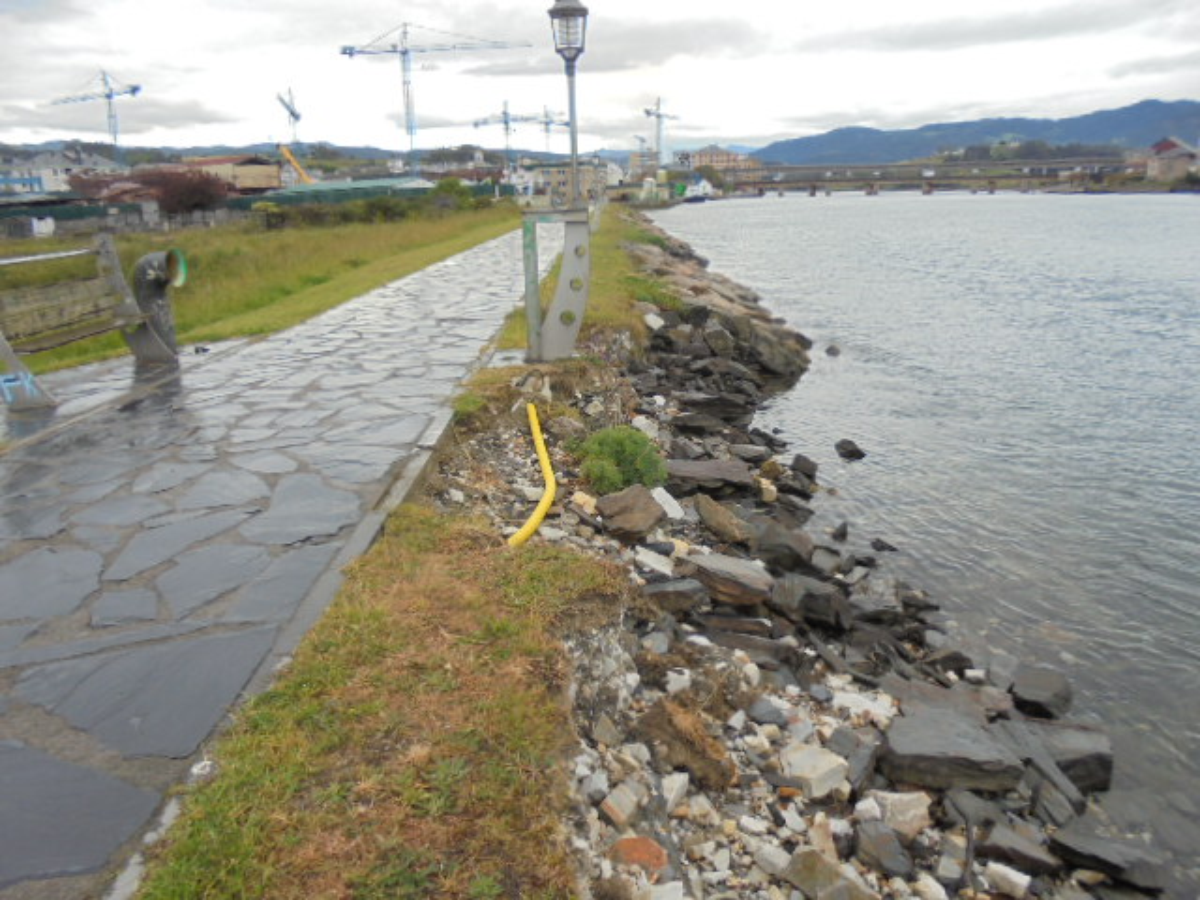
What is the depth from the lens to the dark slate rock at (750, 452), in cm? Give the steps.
Opposite edges: (728, 448), (772, 455)
True size across the view: about 40.4 cm
Apparent size = sqrt((772 - 728)^2 + (455 - 448)^2) = 45 px
Focal length: about 900 px
Distance from the camera = focal length * true size / apparent size = 900 * 40.4 / 45 = 808.0 cm
